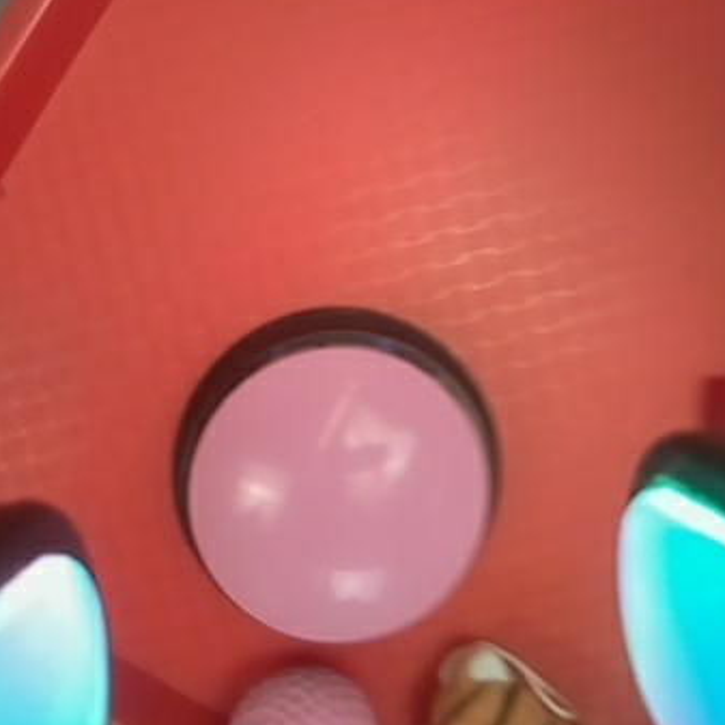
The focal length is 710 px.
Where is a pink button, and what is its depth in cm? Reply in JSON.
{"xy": [340, 474], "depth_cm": 16.3}
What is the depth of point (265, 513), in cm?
16.2
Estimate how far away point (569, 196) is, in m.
0.201
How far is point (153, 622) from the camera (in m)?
0.192
